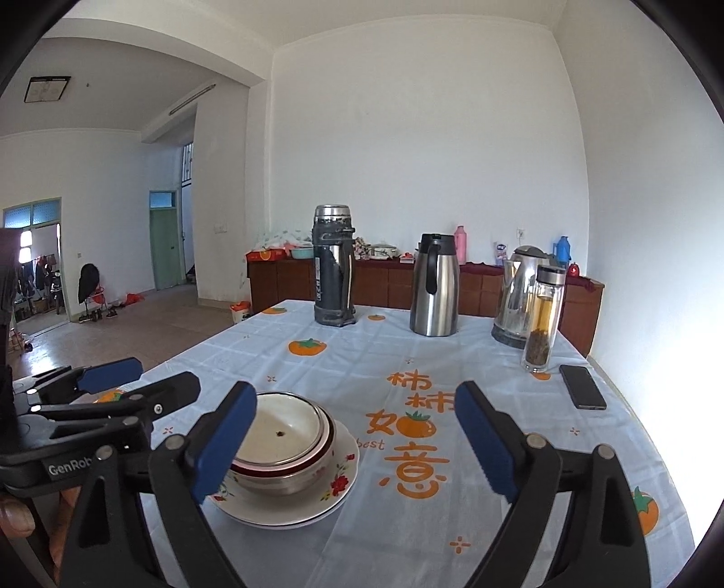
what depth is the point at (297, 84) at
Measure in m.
Around 2.536 m

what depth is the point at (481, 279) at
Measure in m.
Around 2.159 m

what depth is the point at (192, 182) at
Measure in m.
Around 3.458 m

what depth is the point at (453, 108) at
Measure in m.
Around 2.101 m

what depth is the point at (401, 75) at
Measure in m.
Around 2.143 m

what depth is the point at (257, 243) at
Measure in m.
Around 3.212 m

